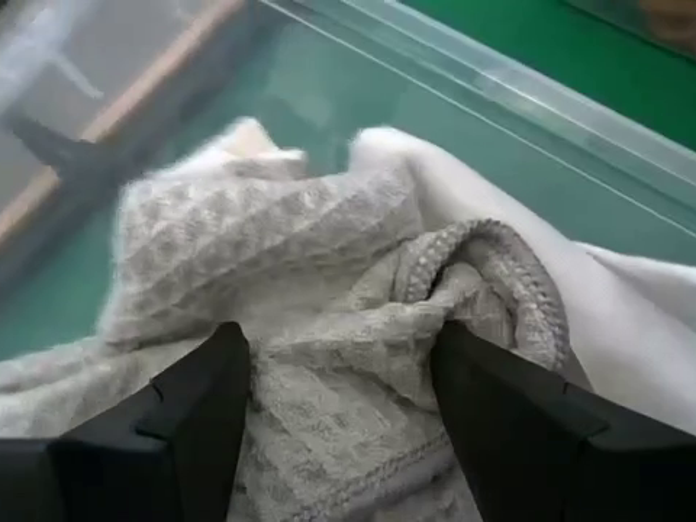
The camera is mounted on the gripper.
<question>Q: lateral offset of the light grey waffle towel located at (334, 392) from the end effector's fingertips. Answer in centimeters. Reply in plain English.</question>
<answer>Centering the tool tip on the light grey waffle towel located at (334, 392) calls for a sideways translation of 0.2 cm to the left.</answer>
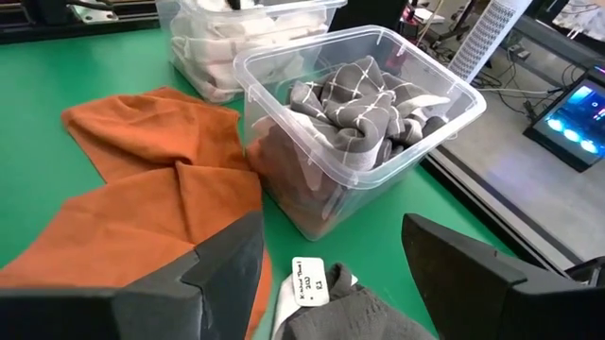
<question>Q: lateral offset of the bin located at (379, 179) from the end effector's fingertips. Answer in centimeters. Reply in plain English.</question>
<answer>Centering the tool tip on the bin located at (379, 179) calls for a sideways translation of 4.6 cm to the right.</answer>
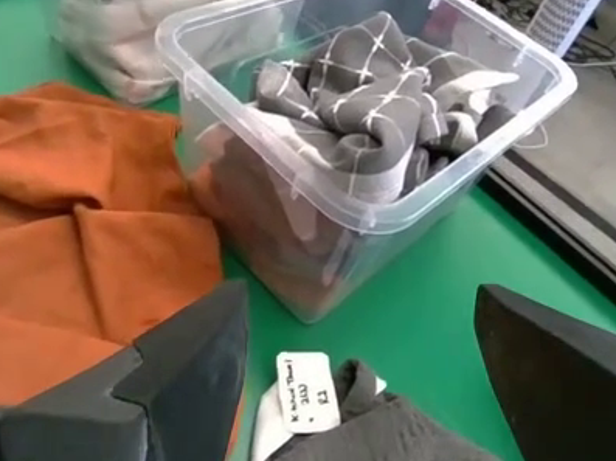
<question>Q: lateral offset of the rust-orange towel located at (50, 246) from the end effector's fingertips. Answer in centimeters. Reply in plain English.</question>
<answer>Centering the tool tip on the rust-orange towel located at (50, 246) calls for a sideways translation of 18.9 cm to the left.</answer>
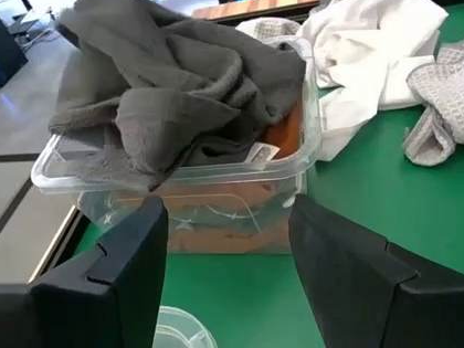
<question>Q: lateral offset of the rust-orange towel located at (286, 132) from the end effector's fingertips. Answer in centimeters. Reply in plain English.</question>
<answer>Centering the tool tip on the rust-orange towel located at (286, 132) calls for a sideways translation of 6.6 cm to the right.</answer>
